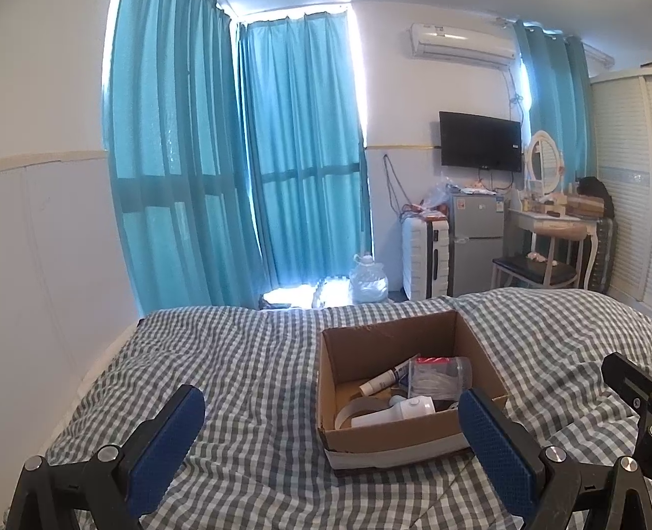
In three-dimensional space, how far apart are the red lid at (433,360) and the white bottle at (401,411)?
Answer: 10.7 cm.
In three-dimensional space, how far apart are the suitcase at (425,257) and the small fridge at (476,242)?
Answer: 39.6 cm.
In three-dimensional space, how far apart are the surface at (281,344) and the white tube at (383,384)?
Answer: 23.5 cm.
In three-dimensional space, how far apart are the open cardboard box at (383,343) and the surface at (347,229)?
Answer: 212.3 cm.
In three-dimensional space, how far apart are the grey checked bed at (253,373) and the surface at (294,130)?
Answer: 221.9 cm.
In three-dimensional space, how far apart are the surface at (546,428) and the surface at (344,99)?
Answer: 250.1 cm.
